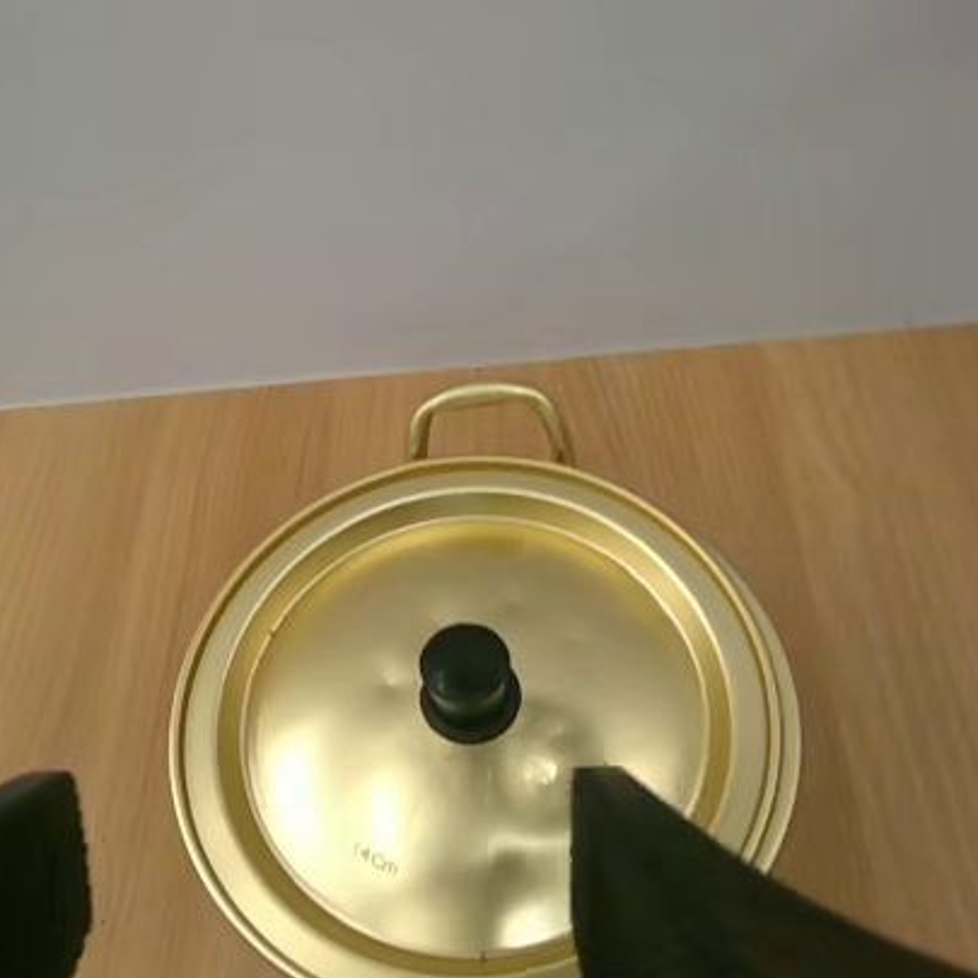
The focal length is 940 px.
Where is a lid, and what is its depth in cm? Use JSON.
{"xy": [435, 790], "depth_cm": 24.9}
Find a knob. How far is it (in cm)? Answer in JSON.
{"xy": [469, 682], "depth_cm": 24.3}
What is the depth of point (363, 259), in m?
0.38
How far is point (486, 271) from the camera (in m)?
0.38
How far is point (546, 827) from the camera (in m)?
0.24
